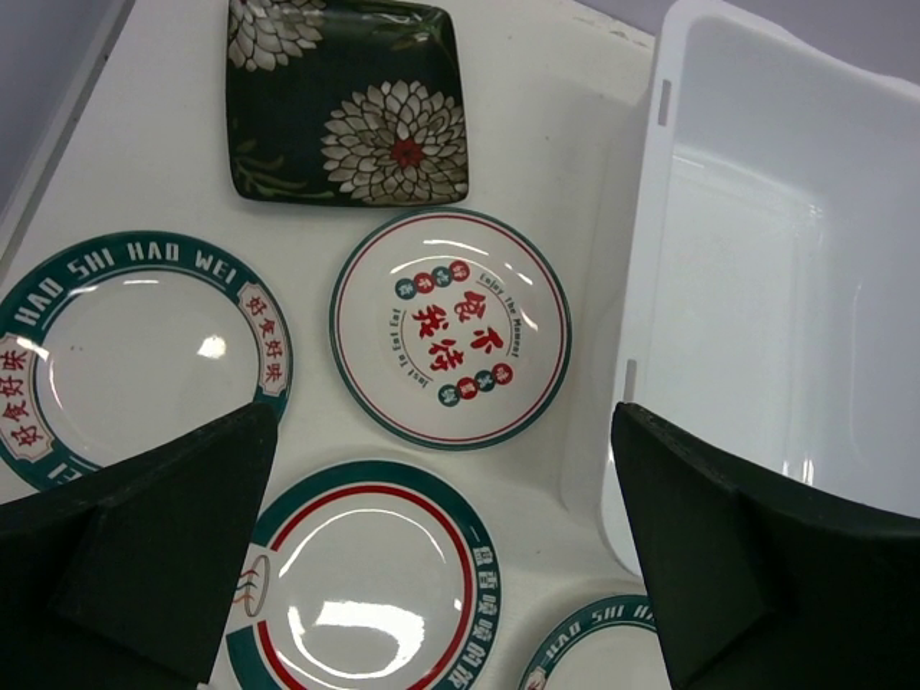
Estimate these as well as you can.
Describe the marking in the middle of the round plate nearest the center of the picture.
It has red Chinese characters surrounded by small English lettering and rows of red and teal dots.
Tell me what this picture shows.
Several round plates with green rims and a dark square floral dish lie on a white surface beside a white plastic bin, with two dark gripper fingers at the bottom.
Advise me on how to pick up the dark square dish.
Grip it gently by the rim.
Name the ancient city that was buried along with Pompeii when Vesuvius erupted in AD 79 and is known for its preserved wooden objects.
The city was Herculaneum.
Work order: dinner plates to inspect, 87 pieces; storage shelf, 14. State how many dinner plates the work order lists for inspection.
The work order lists 87 pieces.
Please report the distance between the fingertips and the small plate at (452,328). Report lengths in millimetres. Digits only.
317
